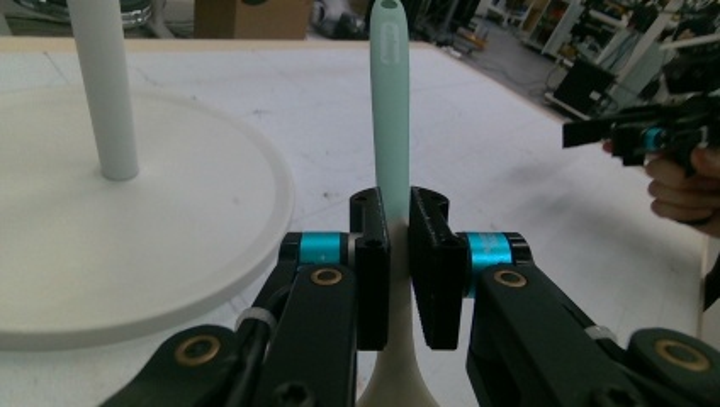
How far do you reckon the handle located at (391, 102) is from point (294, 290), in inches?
2.6 inches.
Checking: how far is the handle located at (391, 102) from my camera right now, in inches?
4.4 inches.
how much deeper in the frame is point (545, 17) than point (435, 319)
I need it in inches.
174.6 inches.
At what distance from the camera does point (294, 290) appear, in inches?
2.6 inches.
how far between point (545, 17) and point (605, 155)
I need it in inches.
193.7 inches.
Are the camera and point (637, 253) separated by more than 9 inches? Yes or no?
Yes.
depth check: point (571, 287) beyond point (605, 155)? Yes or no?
No.
